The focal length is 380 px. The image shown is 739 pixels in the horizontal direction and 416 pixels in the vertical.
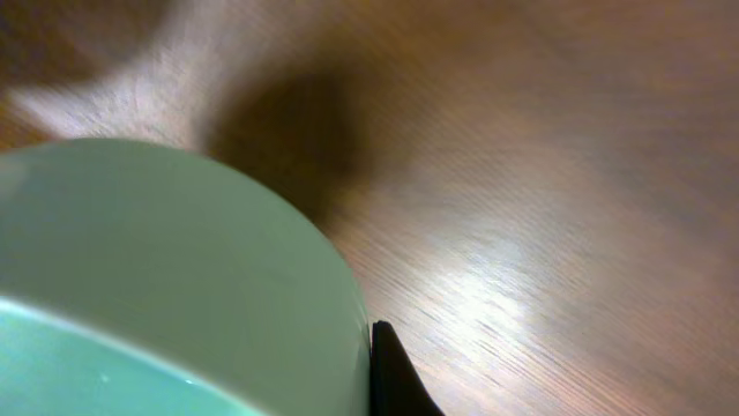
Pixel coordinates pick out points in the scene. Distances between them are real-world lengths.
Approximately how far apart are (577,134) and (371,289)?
0.080 m

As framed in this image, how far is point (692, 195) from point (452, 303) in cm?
7.3

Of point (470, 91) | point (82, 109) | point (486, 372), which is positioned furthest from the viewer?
point (486, 372)

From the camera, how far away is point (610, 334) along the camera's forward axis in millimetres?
122

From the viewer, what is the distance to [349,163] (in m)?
0.107

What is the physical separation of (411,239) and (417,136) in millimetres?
34

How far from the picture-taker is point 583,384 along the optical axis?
0.451 ft

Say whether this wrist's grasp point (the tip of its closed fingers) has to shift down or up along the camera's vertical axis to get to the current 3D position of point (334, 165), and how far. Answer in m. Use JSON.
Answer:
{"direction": "up", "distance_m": 0.046}

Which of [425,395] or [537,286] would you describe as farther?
[537,286]

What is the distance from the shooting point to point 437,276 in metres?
0.123

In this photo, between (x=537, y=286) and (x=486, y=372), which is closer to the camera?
(x=537, y=286)

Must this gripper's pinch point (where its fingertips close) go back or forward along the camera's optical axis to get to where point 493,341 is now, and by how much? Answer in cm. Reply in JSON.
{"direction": "forward", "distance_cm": 3.9}

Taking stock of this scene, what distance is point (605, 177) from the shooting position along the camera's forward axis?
0.311 ft

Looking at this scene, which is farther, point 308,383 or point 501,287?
point 501,287

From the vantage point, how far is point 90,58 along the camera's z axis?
104mm

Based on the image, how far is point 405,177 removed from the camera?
0.106m

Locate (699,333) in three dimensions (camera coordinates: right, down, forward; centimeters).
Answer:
(10.2, 3.8, 11.5)

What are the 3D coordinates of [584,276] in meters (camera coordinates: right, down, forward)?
(0.064, 0.020, 0.112)

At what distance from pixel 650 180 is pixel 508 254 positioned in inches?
1.60

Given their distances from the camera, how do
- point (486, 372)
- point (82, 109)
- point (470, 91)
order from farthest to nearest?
point (486, 372) → point (82, 109) → point (470, 91)

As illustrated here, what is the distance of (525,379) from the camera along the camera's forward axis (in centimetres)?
14.2

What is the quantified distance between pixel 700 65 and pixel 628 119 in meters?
0.016

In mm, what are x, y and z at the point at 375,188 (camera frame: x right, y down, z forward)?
(1, -6, 109)

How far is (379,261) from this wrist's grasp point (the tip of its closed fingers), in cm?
3.3

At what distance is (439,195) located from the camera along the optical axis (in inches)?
4.20

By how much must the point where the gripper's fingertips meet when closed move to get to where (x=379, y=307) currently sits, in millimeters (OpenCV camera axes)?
(4, 2, 41)

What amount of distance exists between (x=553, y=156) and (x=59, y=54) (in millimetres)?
139
